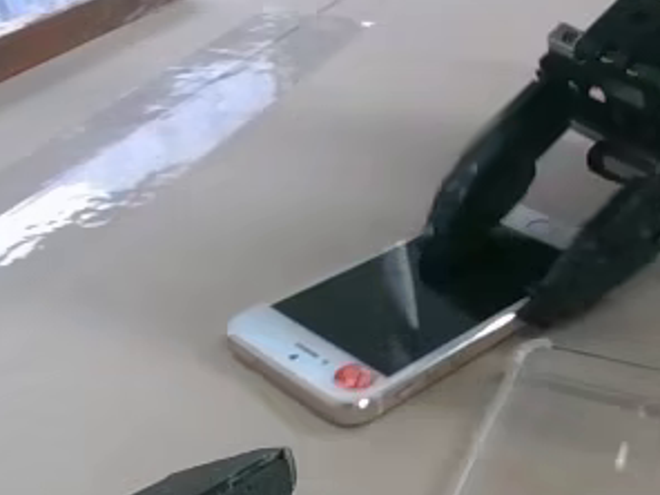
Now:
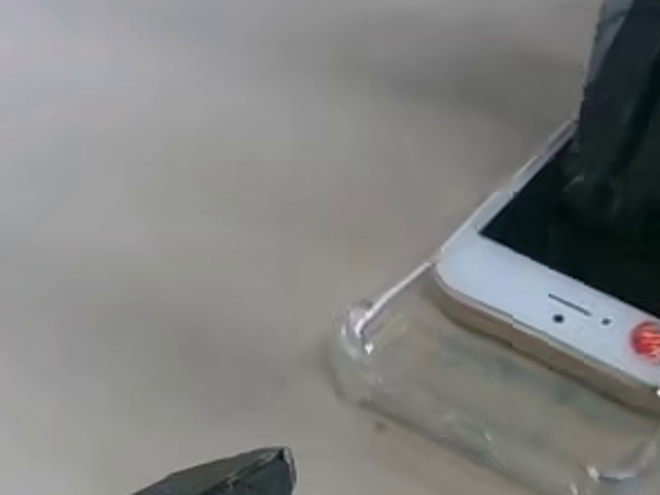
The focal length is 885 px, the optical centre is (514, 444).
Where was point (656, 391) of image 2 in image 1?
moved
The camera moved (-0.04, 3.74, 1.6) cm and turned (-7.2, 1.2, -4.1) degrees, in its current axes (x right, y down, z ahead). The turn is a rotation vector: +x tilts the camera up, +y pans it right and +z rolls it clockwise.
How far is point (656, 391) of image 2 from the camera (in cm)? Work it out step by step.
Same point in image 1: it moved, so can't triangulate
Estimated depth ≈ 14.8 cm
